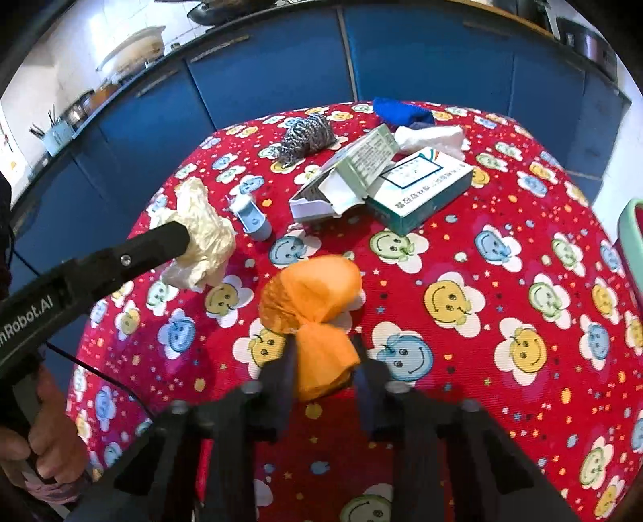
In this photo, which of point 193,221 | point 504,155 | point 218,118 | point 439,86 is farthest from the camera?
point 218,118

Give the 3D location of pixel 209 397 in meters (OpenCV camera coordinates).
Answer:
(-0.067, 0.071, 0.124)

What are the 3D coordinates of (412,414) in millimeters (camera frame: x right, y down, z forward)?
(27, 41, 63)

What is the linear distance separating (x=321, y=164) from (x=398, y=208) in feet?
0.38

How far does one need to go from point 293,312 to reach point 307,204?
0.06 m

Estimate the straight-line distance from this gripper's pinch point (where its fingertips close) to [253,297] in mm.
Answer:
60

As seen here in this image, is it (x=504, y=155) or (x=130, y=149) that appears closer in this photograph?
(x=504, y=155)

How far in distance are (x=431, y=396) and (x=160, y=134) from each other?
0.81 metres

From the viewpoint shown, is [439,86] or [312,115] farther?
[439,86]

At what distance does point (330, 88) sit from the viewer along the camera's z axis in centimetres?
46.4

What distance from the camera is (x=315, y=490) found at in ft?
0.28

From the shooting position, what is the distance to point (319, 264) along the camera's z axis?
0.367ft

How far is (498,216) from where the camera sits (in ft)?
0.49

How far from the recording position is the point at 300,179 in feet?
0.71

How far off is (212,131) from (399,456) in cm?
73.3

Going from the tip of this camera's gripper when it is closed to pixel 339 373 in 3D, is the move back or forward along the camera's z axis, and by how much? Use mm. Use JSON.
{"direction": "back", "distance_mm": 33}

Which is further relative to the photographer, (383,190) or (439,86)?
(439,86)

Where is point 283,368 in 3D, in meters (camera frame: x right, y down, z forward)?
(-0.015, 0.035, 0.091)

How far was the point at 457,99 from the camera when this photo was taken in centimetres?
44.9

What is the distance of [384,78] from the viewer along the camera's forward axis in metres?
0.43

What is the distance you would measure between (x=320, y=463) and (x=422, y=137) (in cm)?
25.5

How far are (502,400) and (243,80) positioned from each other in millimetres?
696

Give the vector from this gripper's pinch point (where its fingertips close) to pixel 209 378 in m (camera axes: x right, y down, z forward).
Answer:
(-0.070, 0.025, 0.001)

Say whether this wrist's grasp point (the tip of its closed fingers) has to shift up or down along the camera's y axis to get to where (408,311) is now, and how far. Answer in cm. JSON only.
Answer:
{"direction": "up", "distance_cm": 1.8}

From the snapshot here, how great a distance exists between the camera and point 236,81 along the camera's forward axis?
426 millimetres

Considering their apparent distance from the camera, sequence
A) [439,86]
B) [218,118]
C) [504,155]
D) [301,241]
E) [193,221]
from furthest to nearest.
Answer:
[218,118]
[439,86]
[504,155]
[301,241]
[193,221]

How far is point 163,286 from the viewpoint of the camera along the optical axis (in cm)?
18.4
